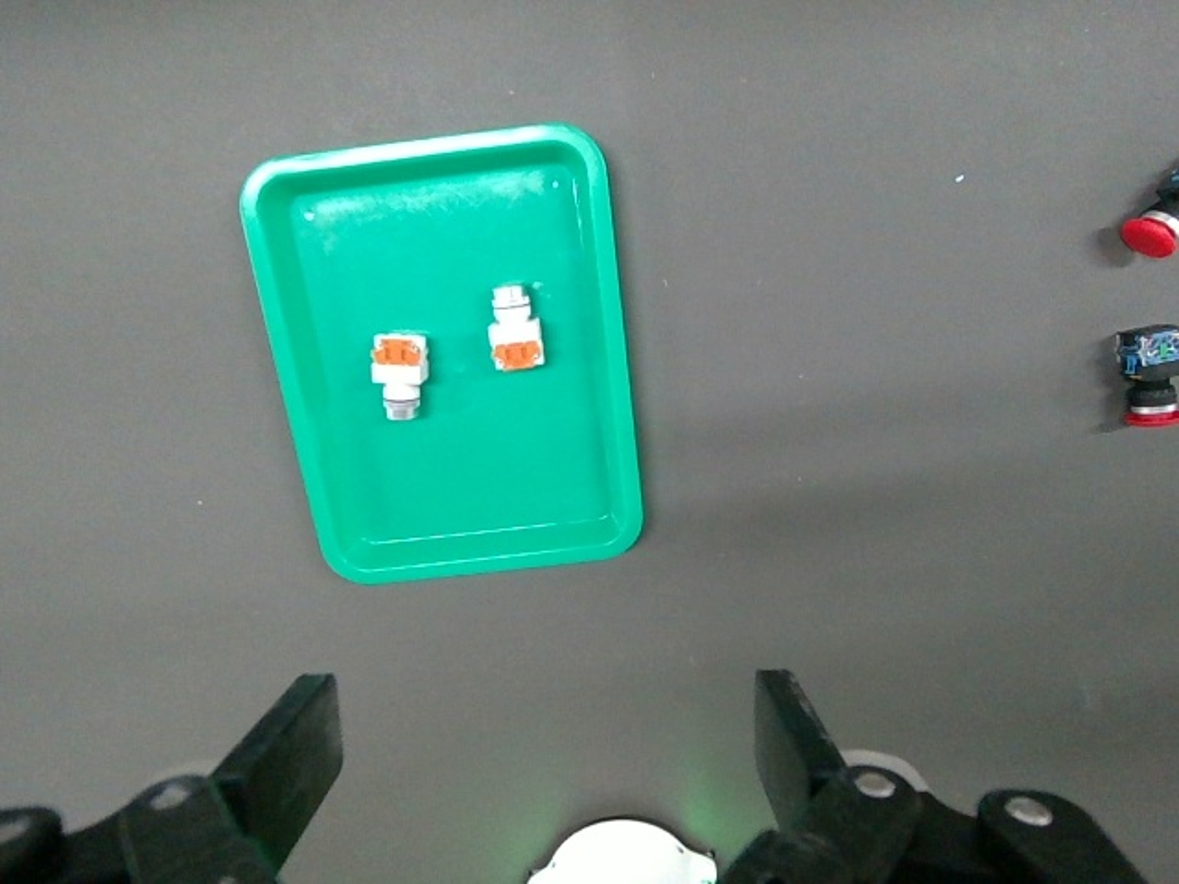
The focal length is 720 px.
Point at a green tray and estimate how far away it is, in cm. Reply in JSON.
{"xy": [391, 238], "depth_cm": 53.7}
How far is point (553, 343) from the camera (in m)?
0.559
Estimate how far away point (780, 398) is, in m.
0.575
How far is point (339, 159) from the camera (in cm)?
50.3
